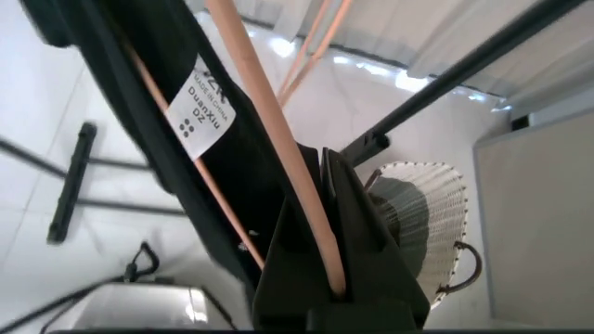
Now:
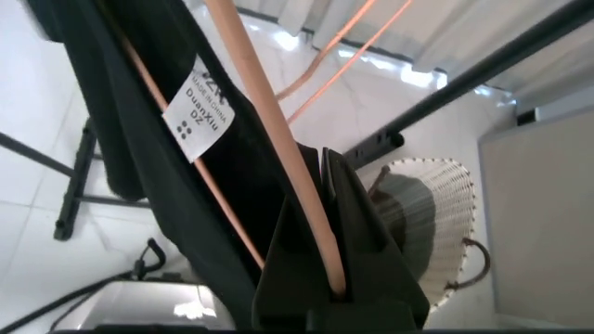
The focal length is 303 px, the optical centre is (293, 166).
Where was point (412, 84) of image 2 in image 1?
[406, 90]
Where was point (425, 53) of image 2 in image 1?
[419, 59]
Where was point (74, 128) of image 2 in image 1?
[70, 132]
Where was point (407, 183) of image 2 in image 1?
[401, 187]
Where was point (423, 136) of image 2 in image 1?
[416, 140]
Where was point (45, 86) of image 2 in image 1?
[41, 91]
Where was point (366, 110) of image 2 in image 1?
[361, 115]
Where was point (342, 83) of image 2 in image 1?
[336, 88]
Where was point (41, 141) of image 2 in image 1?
[36, 145]
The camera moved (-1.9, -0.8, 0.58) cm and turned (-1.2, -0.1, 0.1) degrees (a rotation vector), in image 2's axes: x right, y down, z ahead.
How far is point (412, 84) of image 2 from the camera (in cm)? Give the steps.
In image 1: (406, 90)
Lens distortion: small
With the camera's turn undone = (406, 90) rotated by (1.2, 0.1, -0.1) degrees = (407, 83)
Shift in x = 407 − 412 = -5 px, too small to triangulate
Estimated depth ≈ 141.6 cm
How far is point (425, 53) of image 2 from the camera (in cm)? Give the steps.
In image 1: (419, 59)
Lens distortion: small
With the camera's turn undone = (419, 59) rotated by (1.2, 0.1, -0.1) degrees = (420, 52)
Shift in x = 420 − 425 = -5 px, too small to triangulate
Estimated depth ≈ 132.8 cm
